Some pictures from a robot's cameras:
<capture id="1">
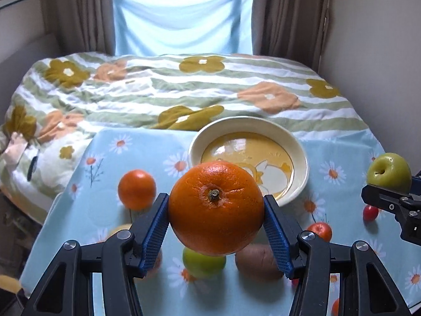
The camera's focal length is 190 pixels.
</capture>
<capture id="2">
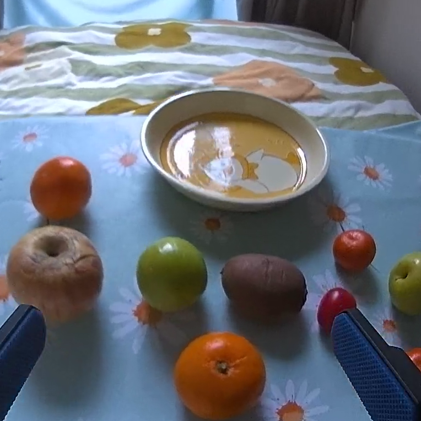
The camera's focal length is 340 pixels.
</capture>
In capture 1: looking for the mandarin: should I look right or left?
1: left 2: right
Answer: 1: left
